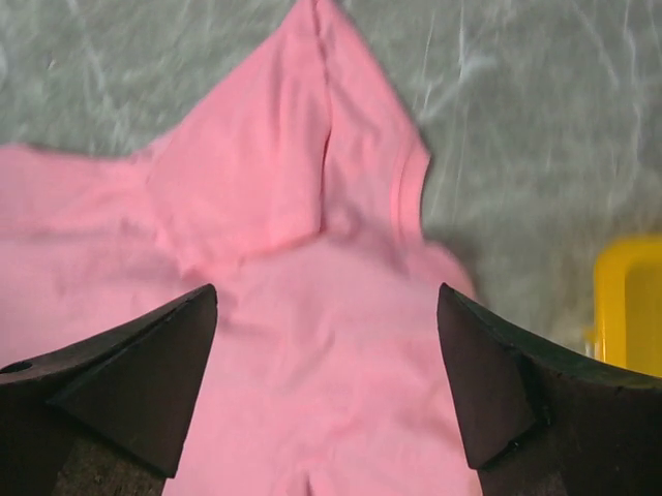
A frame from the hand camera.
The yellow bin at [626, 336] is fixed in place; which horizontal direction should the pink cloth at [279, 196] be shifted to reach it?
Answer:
right
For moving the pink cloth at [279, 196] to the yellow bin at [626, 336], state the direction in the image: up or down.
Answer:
down
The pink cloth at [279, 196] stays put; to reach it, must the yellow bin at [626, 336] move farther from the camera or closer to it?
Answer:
farther
